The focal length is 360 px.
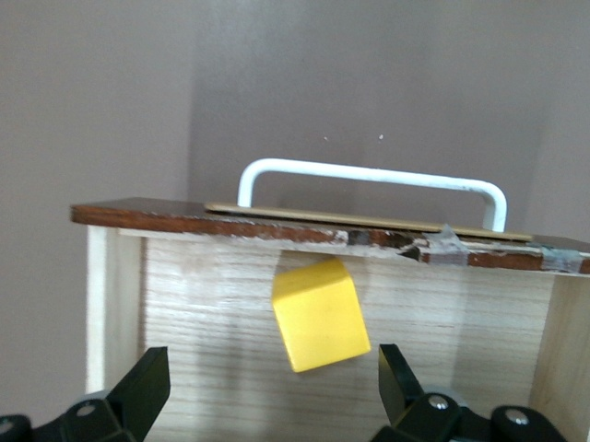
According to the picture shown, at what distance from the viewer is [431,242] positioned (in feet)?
0.623

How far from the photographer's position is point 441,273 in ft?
0.860

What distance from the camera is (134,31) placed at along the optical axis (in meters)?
0.325

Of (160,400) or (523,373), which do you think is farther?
(523,373)

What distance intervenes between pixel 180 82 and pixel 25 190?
0.187 metres

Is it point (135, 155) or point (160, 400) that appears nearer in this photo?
point (160, 400)

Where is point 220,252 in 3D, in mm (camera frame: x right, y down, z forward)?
(-54, 21, 250)

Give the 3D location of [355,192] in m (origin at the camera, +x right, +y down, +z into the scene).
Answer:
(0.059, -0.030, 0.362)

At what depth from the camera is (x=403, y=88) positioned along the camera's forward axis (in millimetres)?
343

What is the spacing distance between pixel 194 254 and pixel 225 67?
0.188 metres

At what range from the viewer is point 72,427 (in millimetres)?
96

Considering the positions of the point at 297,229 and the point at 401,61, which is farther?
the point at 401,61

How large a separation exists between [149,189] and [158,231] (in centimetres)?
19.7

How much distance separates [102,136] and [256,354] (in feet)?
0.828

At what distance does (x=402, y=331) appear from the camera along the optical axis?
268mm

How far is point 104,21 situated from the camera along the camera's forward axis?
1.059 ft

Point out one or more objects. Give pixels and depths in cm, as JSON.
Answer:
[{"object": "block", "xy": [321, 316], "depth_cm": 20.5}, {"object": "white handle", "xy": [369, 175], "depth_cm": 21.1}]

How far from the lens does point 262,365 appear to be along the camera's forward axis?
26.7cm
